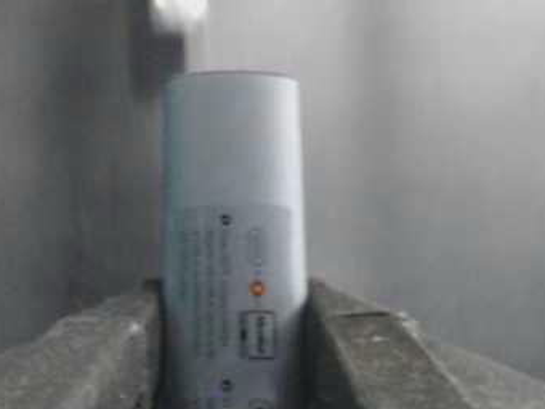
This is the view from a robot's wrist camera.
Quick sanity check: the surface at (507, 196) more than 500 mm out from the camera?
no
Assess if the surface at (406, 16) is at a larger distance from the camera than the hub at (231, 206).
yes
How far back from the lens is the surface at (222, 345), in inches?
The camera is 5.8 in from the surface at (222, 345).
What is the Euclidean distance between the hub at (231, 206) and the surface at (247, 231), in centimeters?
About 0.5 cm.
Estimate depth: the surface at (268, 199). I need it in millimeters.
Depth: 153 mm.
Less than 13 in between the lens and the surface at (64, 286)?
yes
